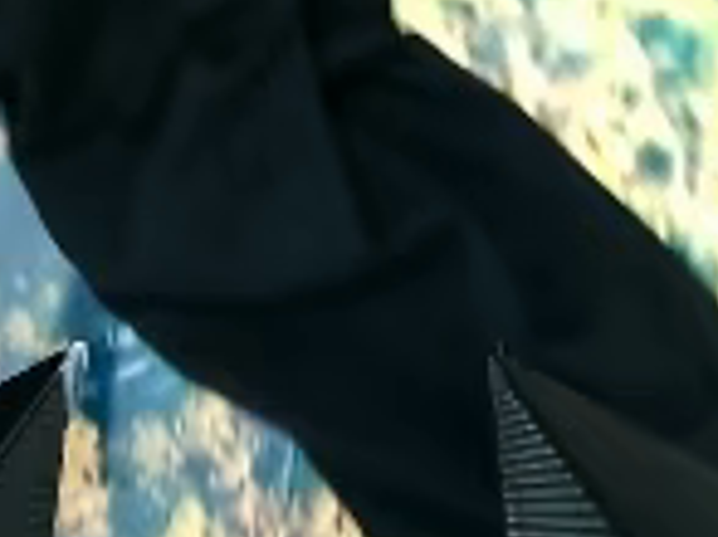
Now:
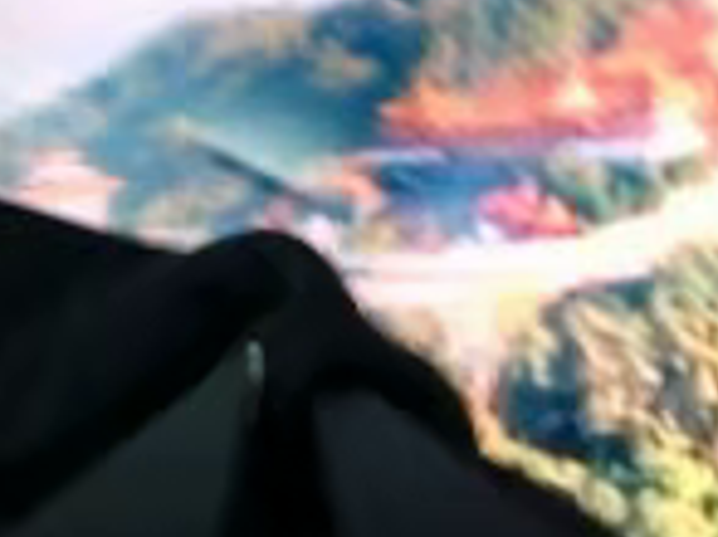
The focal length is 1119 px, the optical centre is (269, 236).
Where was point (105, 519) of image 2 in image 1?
on the gripper
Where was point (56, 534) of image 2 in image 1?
on the gripper
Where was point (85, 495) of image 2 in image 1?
on the gripper
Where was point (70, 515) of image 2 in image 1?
on the gripper
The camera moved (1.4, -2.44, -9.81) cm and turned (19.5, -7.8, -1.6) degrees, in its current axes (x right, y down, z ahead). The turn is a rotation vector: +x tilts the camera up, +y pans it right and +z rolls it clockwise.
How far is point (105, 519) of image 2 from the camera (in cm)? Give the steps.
In image 1: it moves with the camera, so can't triangulate
Estimated depth ≈ 13.2 cm
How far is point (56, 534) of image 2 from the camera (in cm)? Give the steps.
In image 1: it moves with the camera, so can't triangulate
Estimated depth ≈ 12.9 cm
